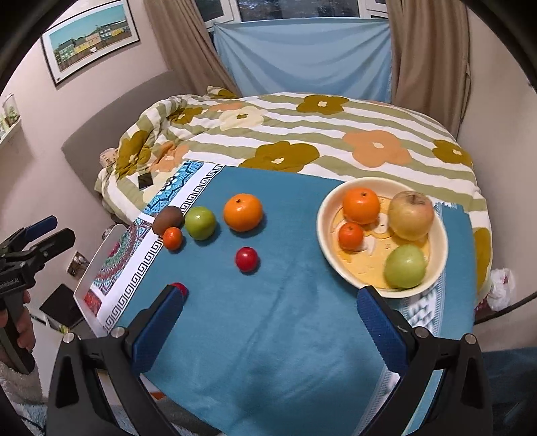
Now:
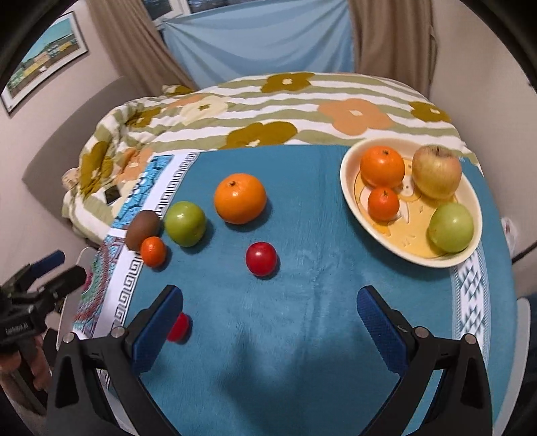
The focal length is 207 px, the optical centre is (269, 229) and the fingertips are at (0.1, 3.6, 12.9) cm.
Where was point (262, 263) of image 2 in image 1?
[246, 263]
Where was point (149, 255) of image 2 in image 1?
[168, 241]
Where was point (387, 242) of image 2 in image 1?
[339, 268]
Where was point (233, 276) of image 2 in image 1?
[225, 267]
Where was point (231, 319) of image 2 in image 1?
[215, 298]
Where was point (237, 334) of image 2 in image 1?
[216, 309]
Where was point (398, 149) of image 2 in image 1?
[382, 192]
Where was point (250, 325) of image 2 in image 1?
[227, 304]
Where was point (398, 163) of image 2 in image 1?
[373, 204]
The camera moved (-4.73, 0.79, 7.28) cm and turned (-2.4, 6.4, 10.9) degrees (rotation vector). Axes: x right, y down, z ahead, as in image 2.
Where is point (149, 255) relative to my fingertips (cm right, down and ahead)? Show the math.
In image 1: (168, 241)
Lens distortion: too large to triangulate
Estimated depth ≈ 21.7 cm
Right of the camera ≈ -14.4 cm
Down from the camera ≈ 3.2 cm
Offset = (right, down, depth) - fingertips = (-14.4, 3.2, 21.7) - (0.1, 3.6, 12.9) = (-14.5, -0.4, 8.8) cm
Would closing now pinch that exact spot? no
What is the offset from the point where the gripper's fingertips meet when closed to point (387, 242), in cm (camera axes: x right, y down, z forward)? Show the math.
In image 1: (339, 268)
Lens distortion: too large to triangulate
Estimated depth ≈ 16.3 cm
Right of the camera ≈ 10.6 cm
Down from the camera ≈ 1.2 cm
Offset = (right, down, depth) - fingertips = (10.6, 1.2, 16.3) - (0.1, 3.6, 12.9) = (10.5, -2.4, 3.4) cm
Would closing now pinch that exact spot? no
